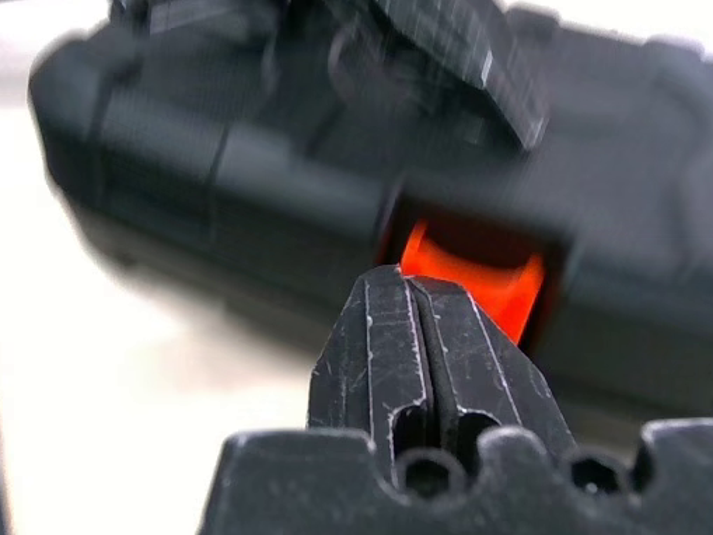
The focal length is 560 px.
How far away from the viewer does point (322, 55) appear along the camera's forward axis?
15.4 cm

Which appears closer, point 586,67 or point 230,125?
point 230,125

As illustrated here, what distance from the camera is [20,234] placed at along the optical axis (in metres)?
0.181

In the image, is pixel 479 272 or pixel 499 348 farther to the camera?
pixel 479 272

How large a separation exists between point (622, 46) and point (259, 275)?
0.141 m

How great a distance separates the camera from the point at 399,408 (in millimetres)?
60

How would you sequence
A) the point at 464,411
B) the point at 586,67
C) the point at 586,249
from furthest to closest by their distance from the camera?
the point at 586,67, the point at 586,249, the point at 464,411

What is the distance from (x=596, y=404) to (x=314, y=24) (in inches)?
4.97

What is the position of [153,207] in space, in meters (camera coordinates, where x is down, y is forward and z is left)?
(-0.015, 0.135, 0.049)

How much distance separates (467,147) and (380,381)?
8.2cm

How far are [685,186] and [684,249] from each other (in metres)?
0.018

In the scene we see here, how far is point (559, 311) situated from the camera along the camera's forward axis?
0.114 m

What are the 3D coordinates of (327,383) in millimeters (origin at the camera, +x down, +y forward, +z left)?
(14, 67, 4)

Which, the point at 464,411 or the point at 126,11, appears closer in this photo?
the point at 464,411

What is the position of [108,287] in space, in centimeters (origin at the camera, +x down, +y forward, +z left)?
(0.6, 17.2, 7.7)

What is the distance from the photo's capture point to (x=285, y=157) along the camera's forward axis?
122mm

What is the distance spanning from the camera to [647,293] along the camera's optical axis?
0.109 metres

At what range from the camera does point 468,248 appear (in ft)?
0.390

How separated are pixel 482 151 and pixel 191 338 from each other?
9.8 centimetres

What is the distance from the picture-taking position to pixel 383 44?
14.0 centimetres

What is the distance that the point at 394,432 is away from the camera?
0.059 meters

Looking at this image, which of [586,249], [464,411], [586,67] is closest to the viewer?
[464,411]
